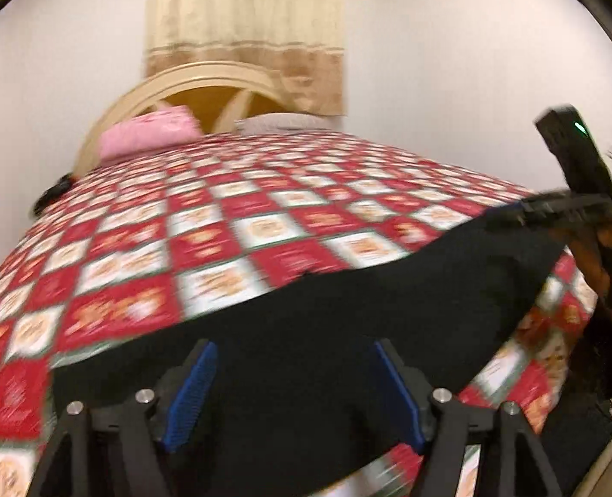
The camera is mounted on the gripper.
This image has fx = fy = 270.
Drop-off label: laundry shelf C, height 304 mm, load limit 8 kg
Taking depth into account, what's the distance between pixel (434, 218) and the pink pillow seen at (150, 130), in centimeters? Answer: Pixel (434, 218) and the pink pillow seen at (150, 130) sit about 131.9 cm from each other.
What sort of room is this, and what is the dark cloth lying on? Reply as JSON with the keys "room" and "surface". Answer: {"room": "bedroom", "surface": "bed"}
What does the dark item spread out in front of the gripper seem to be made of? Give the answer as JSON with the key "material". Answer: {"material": "fabric"}
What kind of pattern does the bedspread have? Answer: It has a checkered pattern of red and white squares.
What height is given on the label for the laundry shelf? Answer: 304 mm
What depth does the camera see the curved wooden headboard seen at (210, 83) at, in centimeters? Answer: Measured from the camera, the curved wooden headboard seen at (210, 83) is 137.9 cm away.
please estimate depth for pixel (67, 291)
Report lengths in centimeters. Answer: Pixel (67, 291) lies at roughly 23.0 cm from the camera.
